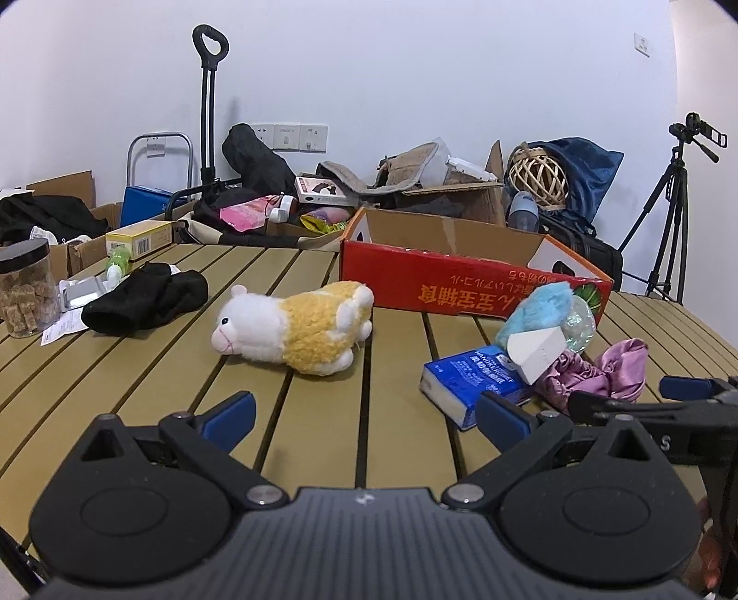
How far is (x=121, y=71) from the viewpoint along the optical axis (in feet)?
2.71

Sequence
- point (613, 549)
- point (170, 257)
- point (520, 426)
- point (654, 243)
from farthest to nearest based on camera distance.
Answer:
1. point (654, 243)
2. point (170, 257)
3. point (520, 426)
4. point (613, 549)

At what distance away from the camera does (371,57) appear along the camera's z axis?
34.55 inches

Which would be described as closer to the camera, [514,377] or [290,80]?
[514,377]

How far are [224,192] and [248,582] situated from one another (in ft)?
2.83

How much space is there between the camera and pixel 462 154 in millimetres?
1004

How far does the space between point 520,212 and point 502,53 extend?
0.66 metres

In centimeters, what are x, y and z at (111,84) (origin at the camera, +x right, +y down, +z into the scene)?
(-100.2, -88.1, 84.4)

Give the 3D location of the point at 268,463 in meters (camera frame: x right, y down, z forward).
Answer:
(-0.057, 0.090, 0.181)

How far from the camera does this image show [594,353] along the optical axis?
325 mm

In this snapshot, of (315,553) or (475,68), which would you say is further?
(475,68)

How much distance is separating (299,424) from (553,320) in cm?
21.5

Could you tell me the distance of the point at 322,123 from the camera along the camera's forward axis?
976 mm

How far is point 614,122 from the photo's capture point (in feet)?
2.93

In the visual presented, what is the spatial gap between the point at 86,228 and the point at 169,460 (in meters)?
1.14

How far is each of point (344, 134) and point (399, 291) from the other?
2.714 ft

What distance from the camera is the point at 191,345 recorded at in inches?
11.00

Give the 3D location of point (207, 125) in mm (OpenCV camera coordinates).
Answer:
(-440, -507, 780)

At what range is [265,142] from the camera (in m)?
1.00

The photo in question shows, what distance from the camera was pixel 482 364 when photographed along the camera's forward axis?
0.25 meters

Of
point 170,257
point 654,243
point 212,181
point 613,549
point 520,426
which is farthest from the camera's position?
point 654,243

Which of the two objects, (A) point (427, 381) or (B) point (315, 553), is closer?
(B) point (315, 553)

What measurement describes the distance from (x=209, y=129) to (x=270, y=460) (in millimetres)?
902
